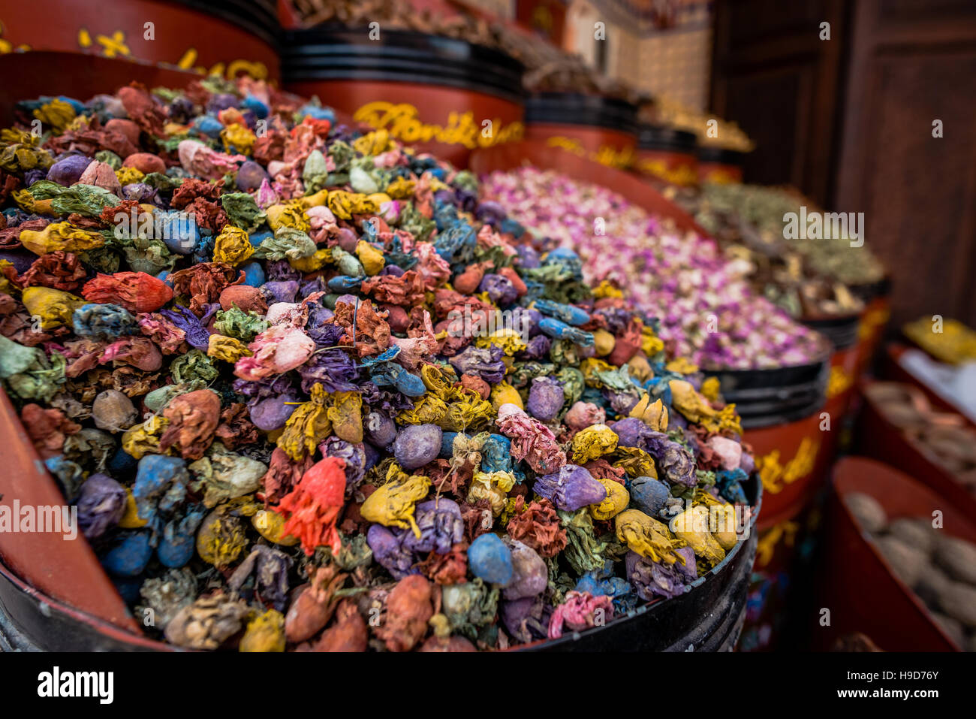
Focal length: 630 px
How far is the red dried flower at (316, 505) from me, looking through this camera?
Options: 136 millimeters | 275 millimeters
=> 275 millimeters
How far does the red dried flower at (316, 505) sit from the purple dried flower at (570, 487)?
Options: 61 millimeters | 117 millimeters
=> 117 millimeters
Straight-line distance, the surface at (82, 326) to the surface at (232, 517)?
Options: 563 millimeters | 53 millimeters | 257 millimeters | 117 millimeters
=> 117 millimeters
How far from the camera would you say the surface at (232, 517) is?
Options: 927 millimeters | 285 millimeters | 423 millimeters | 626 millimeters
=> 285 millimeters
how far is it the surface at (114, 347) to the surface at (549, 398)
Options: 213 millimeters | 447 millimeters
=> 213 millimeters
Quick one: depth of the purple dried flower at (570, 487)?
Options: 300 millimeters | 625 millimeters
=> 300 millimeters
